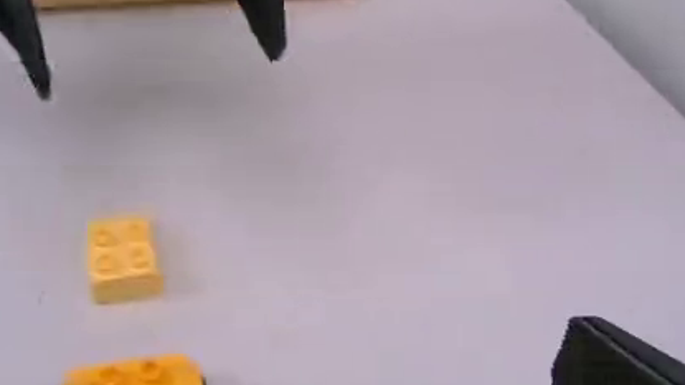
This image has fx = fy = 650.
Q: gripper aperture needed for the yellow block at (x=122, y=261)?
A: About 3.2 cm
